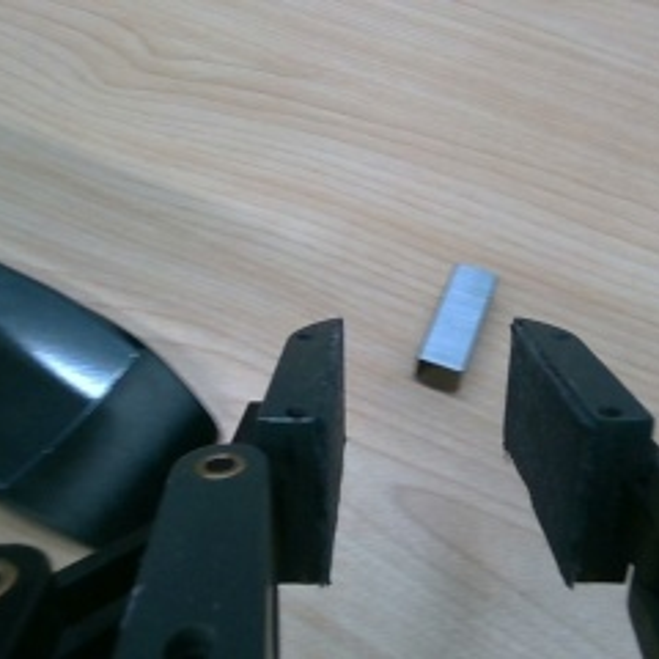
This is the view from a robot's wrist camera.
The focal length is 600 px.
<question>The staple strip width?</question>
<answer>Around 0.012 metres</answer>
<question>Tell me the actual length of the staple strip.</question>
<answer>Around 0.036 metres</answer>
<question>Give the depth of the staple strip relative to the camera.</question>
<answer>Around 0.160 metres</answer>
